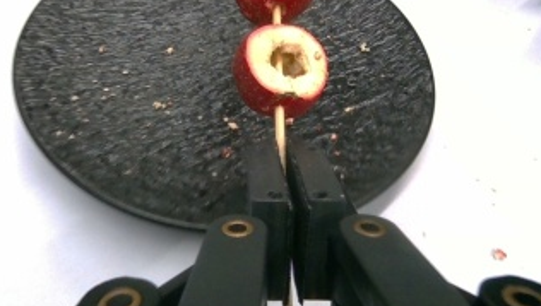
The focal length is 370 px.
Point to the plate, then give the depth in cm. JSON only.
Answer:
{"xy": [118, 98], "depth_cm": 17.1}

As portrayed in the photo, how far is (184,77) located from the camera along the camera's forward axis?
188mm

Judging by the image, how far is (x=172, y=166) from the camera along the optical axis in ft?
0.50

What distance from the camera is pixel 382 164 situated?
164 mm

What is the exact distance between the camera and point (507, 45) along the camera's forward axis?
0.854 feet

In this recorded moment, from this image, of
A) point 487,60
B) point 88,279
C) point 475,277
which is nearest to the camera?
point 88,279

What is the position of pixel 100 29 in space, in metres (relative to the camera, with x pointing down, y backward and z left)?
(-0.065, -0.190, 0.090)

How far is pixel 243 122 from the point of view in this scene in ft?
0.58

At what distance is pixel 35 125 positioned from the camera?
0.14m

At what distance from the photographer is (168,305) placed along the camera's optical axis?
0.06 m

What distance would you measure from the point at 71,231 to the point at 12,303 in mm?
31

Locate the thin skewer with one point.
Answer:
[278,127]

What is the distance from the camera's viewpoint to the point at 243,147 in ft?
0.55

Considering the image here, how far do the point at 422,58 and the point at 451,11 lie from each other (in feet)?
0.33

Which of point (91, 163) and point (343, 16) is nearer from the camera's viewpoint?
point (91, 163)

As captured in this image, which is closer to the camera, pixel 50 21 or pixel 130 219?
pixel 130 219

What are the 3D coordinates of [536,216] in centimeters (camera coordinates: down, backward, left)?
(3.0, -18.6, -12.7)

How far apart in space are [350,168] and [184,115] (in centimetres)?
8.0

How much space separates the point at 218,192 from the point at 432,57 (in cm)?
17.3
